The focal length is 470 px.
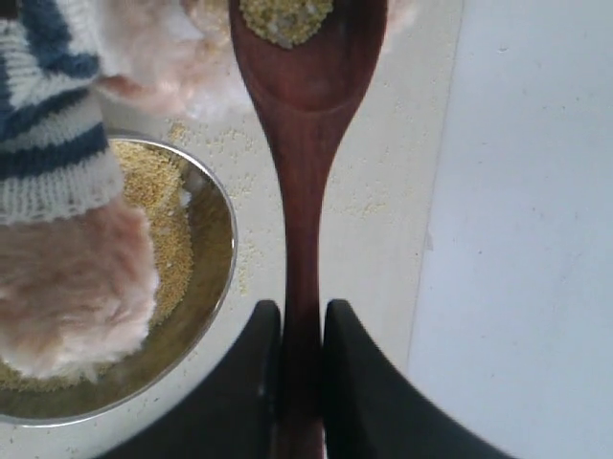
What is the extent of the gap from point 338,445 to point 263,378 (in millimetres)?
22

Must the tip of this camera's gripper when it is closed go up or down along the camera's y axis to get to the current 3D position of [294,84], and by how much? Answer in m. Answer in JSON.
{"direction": "up", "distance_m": 0.060}

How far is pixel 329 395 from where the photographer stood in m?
0.100

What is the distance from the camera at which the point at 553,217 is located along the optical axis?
44.9 cm

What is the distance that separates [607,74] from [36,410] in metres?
0.456

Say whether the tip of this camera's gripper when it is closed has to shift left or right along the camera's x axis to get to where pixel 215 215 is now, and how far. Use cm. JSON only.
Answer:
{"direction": "left", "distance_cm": 4.8}

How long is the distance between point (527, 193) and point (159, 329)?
0.365m

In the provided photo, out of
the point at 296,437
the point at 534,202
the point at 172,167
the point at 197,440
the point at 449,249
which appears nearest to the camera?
the point at 197,440

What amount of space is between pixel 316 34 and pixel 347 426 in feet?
0.264

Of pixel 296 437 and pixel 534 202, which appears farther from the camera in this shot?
pixel 534 202

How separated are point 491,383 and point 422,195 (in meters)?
0.234

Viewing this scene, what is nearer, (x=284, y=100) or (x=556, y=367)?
(x=284, y=100)

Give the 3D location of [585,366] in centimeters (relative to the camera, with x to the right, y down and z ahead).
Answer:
(27.3, 15.2, 46.2)

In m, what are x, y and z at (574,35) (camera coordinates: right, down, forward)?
(0.227, -0.147, 0.400)

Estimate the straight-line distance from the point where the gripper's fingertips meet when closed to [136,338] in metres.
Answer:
0.044

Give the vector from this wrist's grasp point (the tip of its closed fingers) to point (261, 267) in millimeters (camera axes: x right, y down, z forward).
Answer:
(-33, 13, 255)

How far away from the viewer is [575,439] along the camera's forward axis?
0.487 m

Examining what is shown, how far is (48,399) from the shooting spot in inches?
8.87

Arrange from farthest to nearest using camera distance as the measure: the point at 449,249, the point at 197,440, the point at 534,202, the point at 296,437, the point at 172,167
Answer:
the point at 449,249 > the point at 534,202 > the point at 172,167 > the point at 296,437 > the point at 197,440

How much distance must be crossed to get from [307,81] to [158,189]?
160 mm

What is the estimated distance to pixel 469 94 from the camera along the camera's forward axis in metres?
0.481

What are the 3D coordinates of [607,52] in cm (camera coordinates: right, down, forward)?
(24.6, -12.8, 38.5)

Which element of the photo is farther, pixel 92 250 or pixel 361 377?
pixel 92 250

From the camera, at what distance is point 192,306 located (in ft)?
0.894

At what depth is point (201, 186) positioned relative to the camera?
24.9cm

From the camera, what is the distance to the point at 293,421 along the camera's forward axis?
98 millimetres

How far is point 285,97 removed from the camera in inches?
4.15
